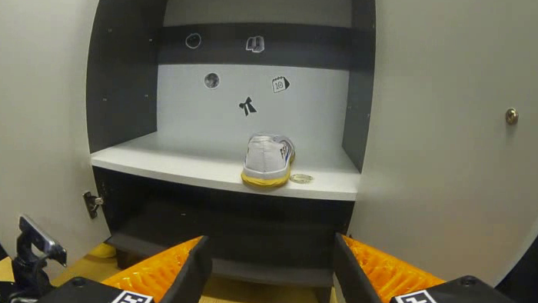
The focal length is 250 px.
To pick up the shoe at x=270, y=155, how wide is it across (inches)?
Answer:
2.4 in
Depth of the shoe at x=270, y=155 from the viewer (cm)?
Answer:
32.8 cm
